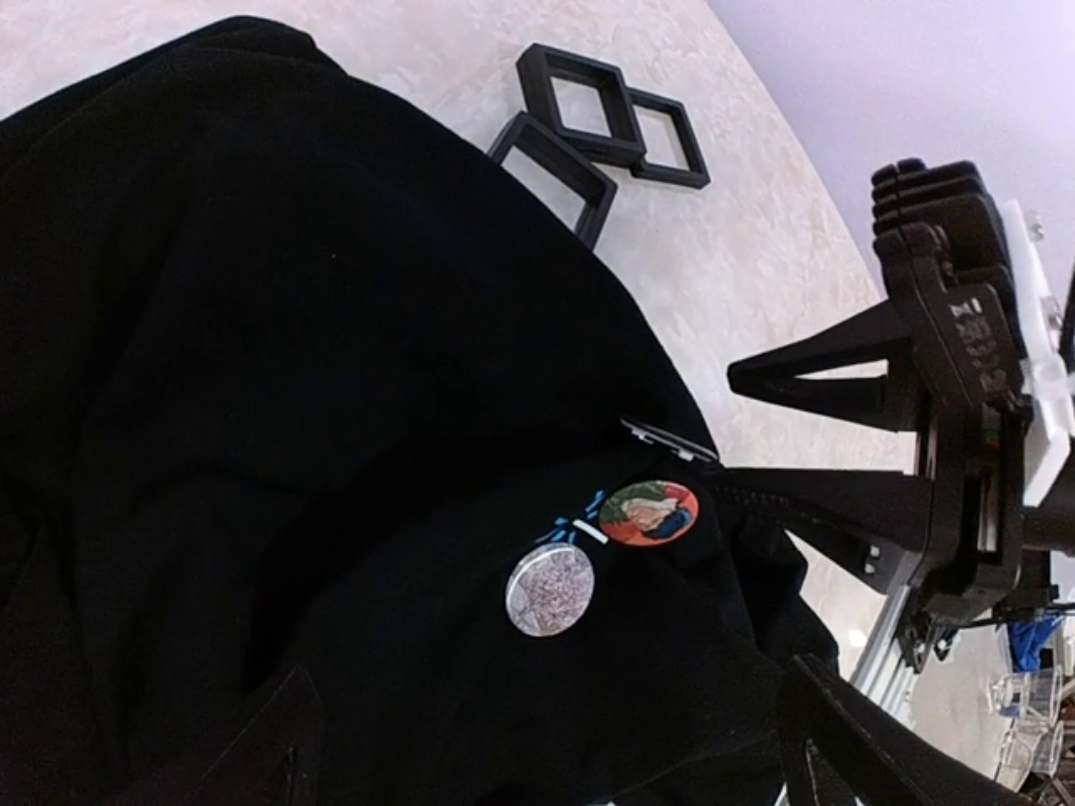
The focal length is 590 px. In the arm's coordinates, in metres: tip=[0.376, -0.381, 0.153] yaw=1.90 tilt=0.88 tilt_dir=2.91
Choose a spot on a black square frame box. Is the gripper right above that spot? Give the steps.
Black square frame box: at (543, 62)
Spot straight below the gripper: (361, 631)
Offset right in the image ≈ 0.075 m
Offset up in the image ≈ 0.297 m
Image right, in the arm's axes = (cos(yaw), sin(yaw)) = (cos(1.90), sin(1.90)) = (-0.323, 0.946)
Image up, in the arm's axes = (-sin(yaw), cos(yaw)) = (-0.946, -0.323)
Move = offset right × image right + offset up × image up = 0.075 × (-0.323, 0.946) + 0.297 × (-0.946, -0.323) = (-0.305, -0.025) m
Target = tip + move = (0.376, -0.381) + (-0.305, -0.025) = (0.071, -0.406) m
Distance to move = √((-0.305)² + (-0.025)²) = 0.306 m
Lined up (within 0.02 m)? 0.306 ≥ 0.02, so no
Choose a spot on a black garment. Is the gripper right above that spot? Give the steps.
Black garment: at (319, 370)
Spot straight below the gripper: (361, 631)
Offset right in the image ≈ -0.019 m
Offset up in the image ≈ 0.091 m
Image right, in the arm's axes = (cos(yaw), sin(yaw)) = (cos(1.90), sin(1.90)) = (-0.323, 0.946)
Image up, in the arm's axes = (-sin(yaw), cos(yaw)) = (-0.946, -0.323)
Move = offset right × image right + offset up × image up = -0.019 × (-0.323, 0.946) + 0.091 × (-0.946, -0.323) = (-0.080, -0.047) m
Target = tip + move = (0.376, -0.381) + (-0.080, -0.047) = (0.296, -0.428) m
Distance to move = √((-0.080)² + (-0.047)²) = 0.093 m
Lined up (within 0.02 m)? 0.093 ≥ 0.02, so no
